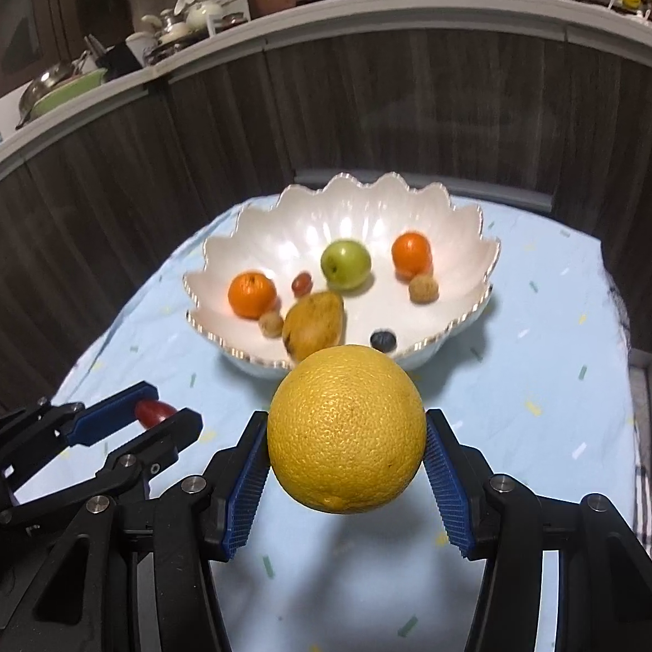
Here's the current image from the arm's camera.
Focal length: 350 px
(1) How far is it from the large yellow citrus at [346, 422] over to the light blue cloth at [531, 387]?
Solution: Approximately 20.5 centimetres.
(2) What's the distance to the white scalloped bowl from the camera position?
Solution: Approximately 38.9 centimetres.
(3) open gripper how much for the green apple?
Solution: Approximately 4.8 centimetres.
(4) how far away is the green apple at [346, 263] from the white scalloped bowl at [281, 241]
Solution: Approximately 11.5 centimetres.
